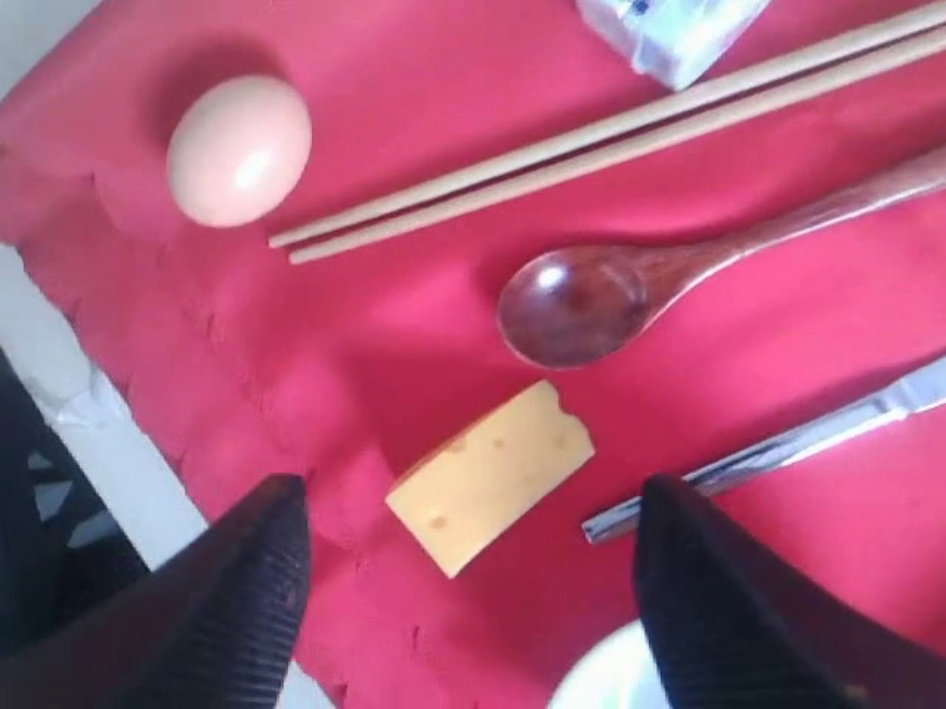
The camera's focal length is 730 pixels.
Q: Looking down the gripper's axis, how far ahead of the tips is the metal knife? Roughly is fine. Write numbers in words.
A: one hundred six millimetres
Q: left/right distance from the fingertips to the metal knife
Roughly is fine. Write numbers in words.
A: right by one hundred forty millimetres
